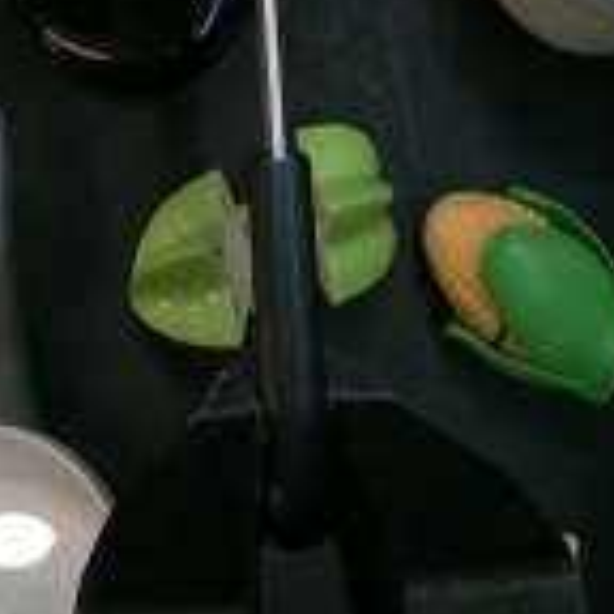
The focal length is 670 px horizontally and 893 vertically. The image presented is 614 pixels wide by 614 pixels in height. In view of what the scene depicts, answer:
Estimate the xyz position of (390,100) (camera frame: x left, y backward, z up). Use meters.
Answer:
(-0.033, -0.274, 0.063)

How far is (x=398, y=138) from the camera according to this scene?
10.76 inches

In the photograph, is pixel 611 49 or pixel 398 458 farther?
pixel 611 49

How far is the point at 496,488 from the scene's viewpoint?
88 mm

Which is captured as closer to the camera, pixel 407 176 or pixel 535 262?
pixel 535 262

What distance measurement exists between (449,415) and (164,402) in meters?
0.112

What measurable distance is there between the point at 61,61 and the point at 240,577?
23.3cm

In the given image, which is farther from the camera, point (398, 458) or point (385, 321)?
point (385, 321)

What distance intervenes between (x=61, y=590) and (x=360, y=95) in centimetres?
18.8

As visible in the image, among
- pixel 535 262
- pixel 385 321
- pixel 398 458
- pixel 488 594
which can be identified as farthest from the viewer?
pixel 385 321

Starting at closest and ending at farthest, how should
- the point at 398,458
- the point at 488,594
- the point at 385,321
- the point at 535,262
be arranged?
the point at 488,594 < the point at 398,458 < the point at 535,262 < the point at 385,321

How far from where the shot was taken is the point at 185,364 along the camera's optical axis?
26.4 centimetres

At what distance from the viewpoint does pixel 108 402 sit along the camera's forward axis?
26.2 centimetres

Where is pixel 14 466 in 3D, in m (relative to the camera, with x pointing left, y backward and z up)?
(0.107, -0.237, -0.044)

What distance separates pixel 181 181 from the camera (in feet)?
0.885

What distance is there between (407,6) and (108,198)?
0.136m

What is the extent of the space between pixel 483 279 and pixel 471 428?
0.171 feet

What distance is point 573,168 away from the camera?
0.901 ft

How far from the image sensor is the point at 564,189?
10.78 inches

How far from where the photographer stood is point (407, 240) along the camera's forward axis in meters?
0.270

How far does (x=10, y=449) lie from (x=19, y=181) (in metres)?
0.086

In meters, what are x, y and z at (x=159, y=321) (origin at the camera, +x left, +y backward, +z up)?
(0.054, -0.244, -0.004)

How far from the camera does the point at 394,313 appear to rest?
0.878 ft
